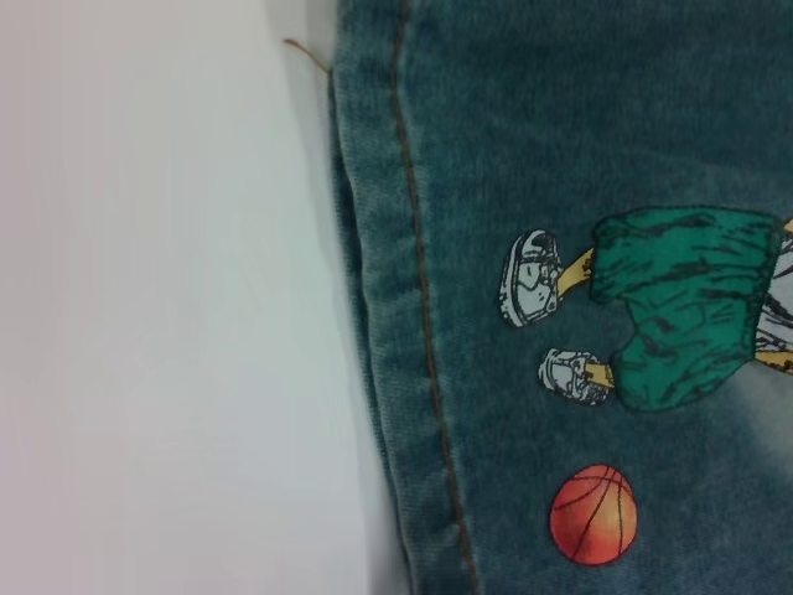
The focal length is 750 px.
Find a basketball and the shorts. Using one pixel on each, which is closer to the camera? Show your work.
Basketball: pixel (594, 513), depth ≈ 20.4 cm
Shorts: pixel (415, 311), depth ≈ 18.4 cm
Compare the depths: 18.4 < 20.4
Closer: shorts
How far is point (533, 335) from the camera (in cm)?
19.8
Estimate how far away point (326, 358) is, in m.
0.182
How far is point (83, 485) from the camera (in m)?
0.164
